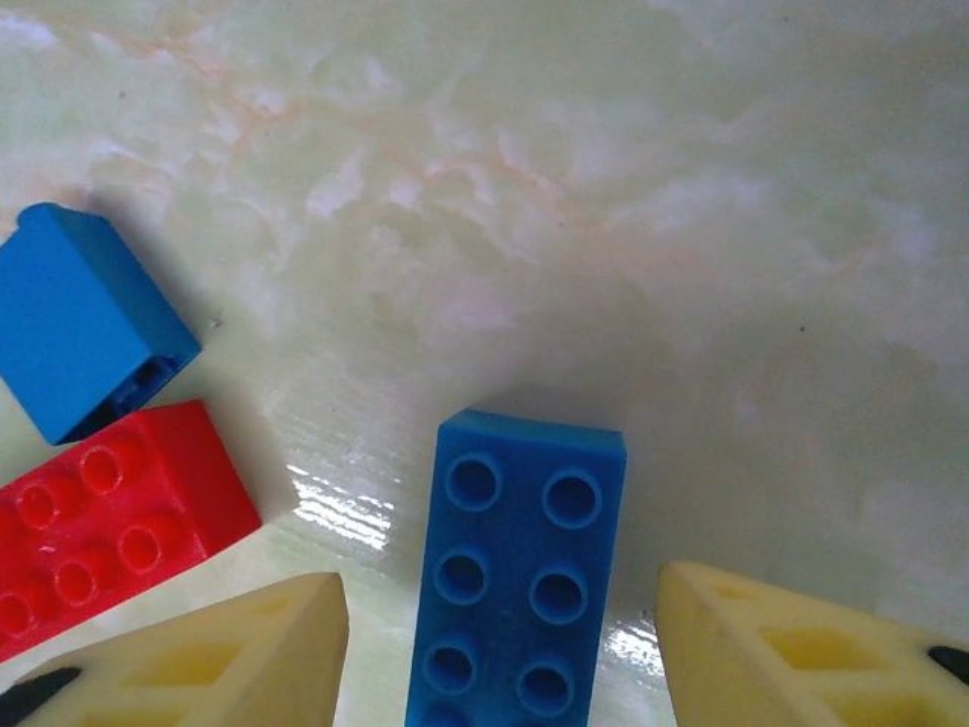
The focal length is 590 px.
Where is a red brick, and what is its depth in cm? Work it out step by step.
Location: (115, 529)
Edges: (62, 453), (133, 595)
Size in the image = √((133 - 62)² + (595 - 453)²) = 159 px
Real size ≈ 3.1 cm
Depth = focal length · real size / size in the image = 590 · 3.1 / 159 = 11.5 cm
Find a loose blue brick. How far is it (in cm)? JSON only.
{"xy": [523, 529], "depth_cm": 9.9}
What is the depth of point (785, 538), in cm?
11.0
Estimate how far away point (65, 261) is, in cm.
11.6
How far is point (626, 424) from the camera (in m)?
0.114
